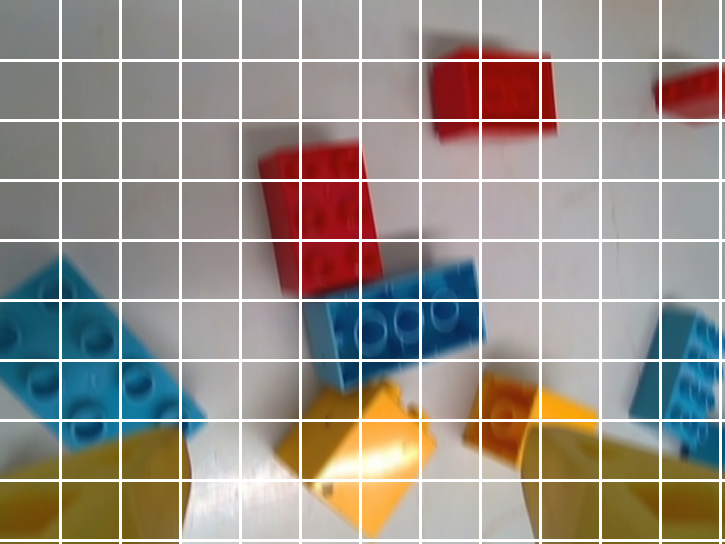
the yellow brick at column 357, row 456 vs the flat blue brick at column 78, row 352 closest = flat blue brick
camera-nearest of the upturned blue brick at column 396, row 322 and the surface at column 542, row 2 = upturned blue brick at column 396, row 322
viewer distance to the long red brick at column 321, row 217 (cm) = 17.7
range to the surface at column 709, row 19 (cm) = 31.9
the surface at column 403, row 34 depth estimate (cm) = 21.5
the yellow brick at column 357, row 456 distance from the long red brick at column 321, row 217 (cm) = 7.7
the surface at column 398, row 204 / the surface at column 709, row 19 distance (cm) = 25.2
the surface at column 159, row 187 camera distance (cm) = 17.1
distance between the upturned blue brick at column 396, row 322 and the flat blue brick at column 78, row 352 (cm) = 10.4
